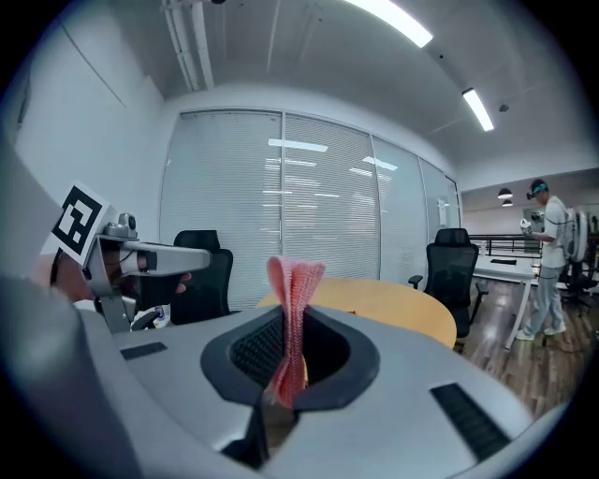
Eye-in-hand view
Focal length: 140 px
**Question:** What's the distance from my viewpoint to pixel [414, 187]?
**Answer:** 1.669 metres

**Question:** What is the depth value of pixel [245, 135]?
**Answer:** 1.106 metres

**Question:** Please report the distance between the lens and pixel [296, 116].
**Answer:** 1.226 metres

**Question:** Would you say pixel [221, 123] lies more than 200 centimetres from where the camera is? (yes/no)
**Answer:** no

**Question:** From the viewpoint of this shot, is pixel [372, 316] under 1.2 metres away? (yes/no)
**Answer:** yes

